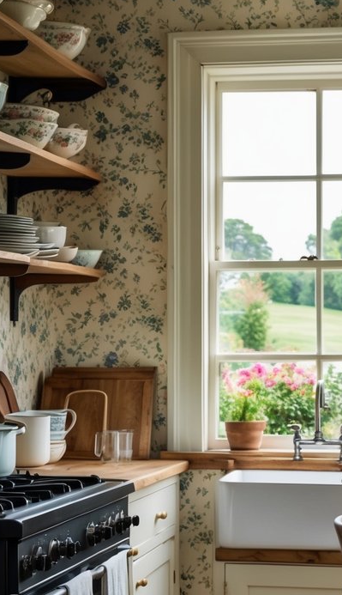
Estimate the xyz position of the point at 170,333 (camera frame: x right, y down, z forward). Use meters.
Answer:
(0.00, 0.14, 4.22)

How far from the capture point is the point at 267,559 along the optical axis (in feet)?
12.6

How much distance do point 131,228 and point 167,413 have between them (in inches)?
28.2

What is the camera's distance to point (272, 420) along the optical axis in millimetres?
4280

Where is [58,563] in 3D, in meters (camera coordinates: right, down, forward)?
(-0.27, 0.64, 2.66)

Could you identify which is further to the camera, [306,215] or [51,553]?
[306,215]

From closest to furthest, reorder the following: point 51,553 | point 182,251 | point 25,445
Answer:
1. point 51,553
2. point 25,445
3. point 182,251

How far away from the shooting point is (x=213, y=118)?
4.37 meters

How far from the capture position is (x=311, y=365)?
428 centimetres

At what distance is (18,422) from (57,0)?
5.81 ft

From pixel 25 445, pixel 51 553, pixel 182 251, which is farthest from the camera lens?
pixel 182 251

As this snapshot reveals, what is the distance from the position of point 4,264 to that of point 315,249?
143 centimetres

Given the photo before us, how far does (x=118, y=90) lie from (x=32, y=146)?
1.01m

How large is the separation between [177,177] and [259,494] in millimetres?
1247

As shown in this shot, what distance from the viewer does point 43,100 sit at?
4.16 m

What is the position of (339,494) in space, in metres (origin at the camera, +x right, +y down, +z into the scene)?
(0.57, 0.66, 3.70)

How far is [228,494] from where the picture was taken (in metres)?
3.80

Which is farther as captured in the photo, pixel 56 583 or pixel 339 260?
pixel 339 260

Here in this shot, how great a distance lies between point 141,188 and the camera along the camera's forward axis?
4297 millimetres

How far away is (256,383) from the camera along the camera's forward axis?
4.30 meters

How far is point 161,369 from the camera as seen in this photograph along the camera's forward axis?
4.24 m

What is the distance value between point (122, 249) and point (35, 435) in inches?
38.8

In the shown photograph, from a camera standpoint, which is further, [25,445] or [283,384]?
[283,384]
